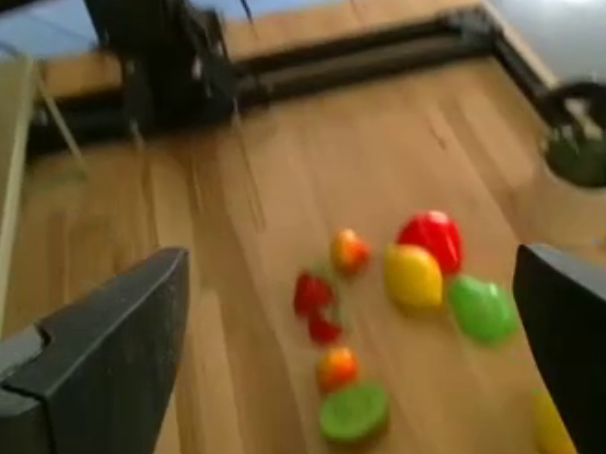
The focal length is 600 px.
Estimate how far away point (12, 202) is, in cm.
40.2
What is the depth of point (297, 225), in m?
0.557
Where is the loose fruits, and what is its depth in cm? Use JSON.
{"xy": [414, 284], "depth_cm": 47.1}
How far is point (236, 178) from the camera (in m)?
0.602
